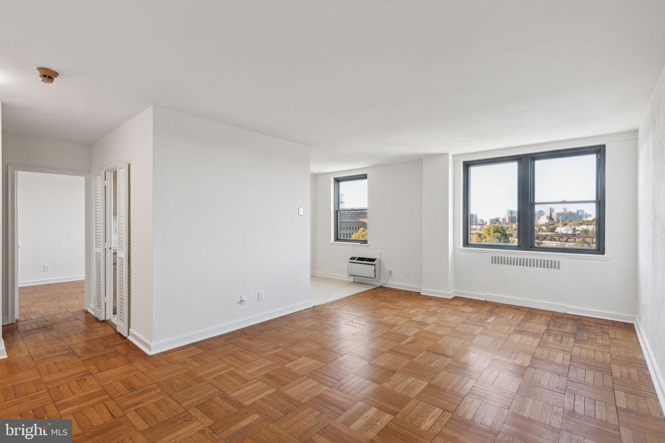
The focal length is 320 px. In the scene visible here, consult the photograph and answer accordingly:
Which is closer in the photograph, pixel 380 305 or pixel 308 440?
pixel 308 440

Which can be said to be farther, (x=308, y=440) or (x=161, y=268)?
(x=161, y=268)

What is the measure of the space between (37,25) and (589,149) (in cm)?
599

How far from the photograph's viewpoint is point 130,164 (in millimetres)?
3584

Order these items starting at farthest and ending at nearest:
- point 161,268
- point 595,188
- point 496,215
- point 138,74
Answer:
point 496,215 > point 595,188 > point 161,268 > point 138,74

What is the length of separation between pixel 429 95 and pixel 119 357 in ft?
12.6

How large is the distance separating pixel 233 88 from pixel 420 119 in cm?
206

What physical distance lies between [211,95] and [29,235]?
6129 millimetres

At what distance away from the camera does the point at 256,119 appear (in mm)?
3666

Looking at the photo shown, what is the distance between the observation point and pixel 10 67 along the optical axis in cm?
235

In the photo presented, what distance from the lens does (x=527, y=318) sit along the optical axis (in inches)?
174

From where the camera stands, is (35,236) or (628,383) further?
(35,236)

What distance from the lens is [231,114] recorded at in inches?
136

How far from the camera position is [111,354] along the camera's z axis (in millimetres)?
3213

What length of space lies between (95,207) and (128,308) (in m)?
1.75

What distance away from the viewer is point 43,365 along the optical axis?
2.94 meters

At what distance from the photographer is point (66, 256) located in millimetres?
6820

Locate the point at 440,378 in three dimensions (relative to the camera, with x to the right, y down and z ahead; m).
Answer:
(0.91, 1.33, 2.74)

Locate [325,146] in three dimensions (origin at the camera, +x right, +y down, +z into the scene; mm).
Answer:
(-102, -1152, 4973)

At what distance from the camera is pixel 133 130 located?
352cm

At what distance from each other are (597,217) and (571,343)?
81.5 inches

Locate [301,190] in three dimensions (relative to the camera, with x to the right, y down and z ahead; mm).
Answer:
(-465, -463, 4805)

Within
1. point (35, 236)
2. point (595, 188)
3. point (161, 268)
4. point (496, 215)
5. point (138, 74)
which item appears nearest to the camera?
point (138, 74)
